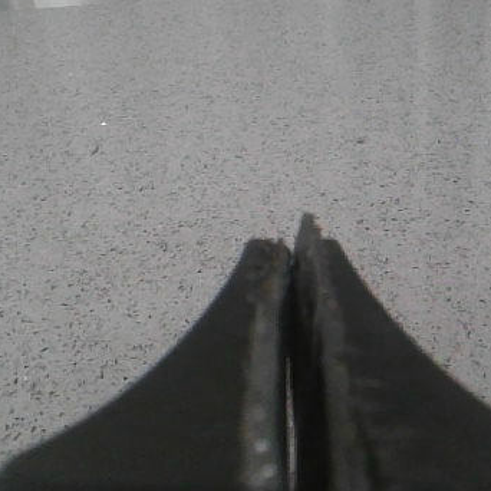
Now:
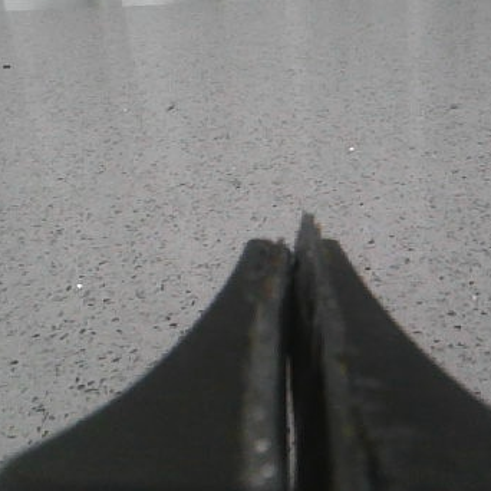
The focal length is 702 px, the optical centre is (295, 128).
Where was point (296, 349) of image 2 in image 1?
on the gripper
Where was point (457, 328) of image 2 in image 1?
hidden
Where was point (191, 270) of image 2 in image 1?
[124, 351]
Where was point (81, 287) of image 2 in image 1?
[24, 378]
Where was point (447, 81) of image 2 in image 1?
[354, 106]
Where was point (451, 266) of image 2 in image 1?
hidden
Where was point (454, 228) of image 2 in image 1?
hidden
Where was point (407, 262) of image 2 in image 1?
hidden
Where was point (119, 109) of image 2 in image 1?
[43, 153]
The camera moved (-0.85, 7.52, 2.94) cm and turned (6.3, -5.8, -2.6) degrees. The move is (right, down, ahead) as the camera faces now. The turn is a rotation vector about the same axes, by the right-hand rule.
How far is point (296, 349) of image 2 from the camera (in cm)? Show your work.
Match in image 1: it moves with the camera, so can't triangulate
Depth by eye: about 10.5 cm
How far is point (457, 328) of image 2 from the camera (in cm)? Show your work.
Match in image 1: hidden, so can't triangulate
Depth by eye: about 24.4 cm
